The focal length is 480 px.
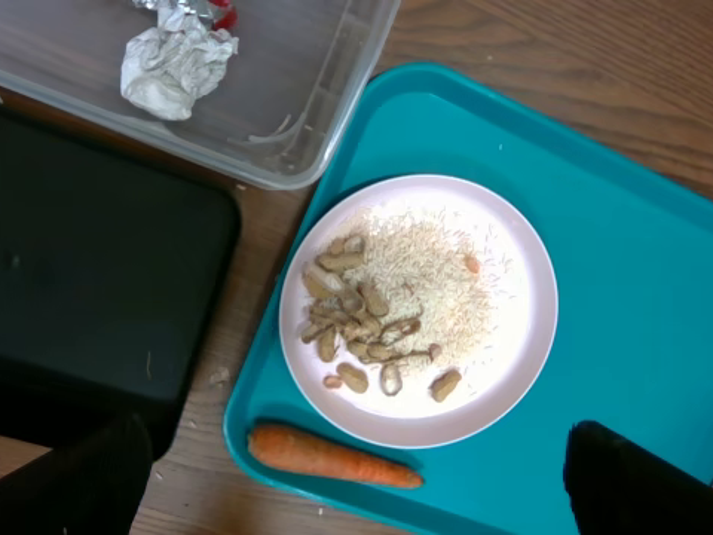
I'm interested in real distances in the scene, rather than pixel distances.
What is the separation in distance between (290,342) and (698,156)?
0.316 m

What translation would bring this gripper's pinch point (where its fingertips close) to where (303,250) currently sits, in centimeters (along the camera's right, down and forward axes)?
(-3.3, -4.5, 20.9)

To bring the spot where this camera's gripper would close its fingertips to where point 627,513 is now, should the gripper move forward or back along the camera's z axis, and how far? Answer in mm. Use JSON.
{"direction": "back", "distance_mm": 20}

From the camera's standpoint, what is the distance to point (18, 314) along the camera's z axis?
30.8 cm

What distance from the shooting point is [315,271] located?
313 mm

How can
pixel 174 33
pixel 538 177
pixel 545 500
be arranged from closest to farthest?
pixel 174 33 < pixel 538 177 < pixel 545 500

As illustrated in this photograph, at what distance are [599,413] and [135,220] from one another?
1.183 ft

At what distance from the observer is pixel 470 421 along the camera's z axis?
339 millimetres

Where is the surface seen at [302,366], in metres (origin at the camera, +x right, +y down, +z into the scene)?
(-0.036, 0.066, 0.322)

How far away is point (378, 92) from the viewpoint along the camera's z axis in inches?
11.80

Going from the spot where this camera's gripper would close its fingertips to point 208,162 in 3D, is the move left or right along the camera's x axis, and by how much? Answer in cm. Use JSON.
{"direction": "left", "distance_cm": 7.4}

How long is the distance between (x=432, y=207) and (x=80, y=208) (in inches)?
8.78

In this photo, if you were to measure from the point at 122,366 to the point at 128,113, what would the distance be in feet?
0.533

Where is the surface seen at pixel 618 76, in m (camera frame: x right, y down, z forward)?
(0.178, -0.129, 0.324)

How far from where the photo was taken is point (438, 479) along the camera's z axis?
362 millimetres

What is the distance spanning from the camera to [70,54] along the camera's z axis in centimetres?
28.5

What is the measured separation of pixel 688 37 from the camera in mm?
324

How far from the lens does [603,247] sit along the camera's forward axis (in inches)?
13.49

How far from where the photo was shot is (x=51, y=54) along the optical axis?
0.933ft

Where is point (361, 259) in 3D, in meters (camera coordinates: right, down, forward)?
(0.003, -0.005, 0.313)

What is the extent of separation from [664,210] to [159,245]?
350 millimetres

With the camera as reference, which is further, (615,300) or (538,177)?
(615,300)

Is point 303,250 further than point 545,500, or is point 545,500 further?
point 545,500

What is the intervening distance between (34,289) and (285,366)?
0.551 ft

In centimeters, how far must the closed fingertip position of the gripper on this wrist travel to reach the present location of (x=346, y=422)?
24.7

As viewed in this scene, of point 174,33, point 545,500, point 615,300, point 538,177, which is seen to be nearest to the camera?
point 174,33

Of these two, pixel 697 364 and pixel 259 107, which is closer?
pixel 259 107
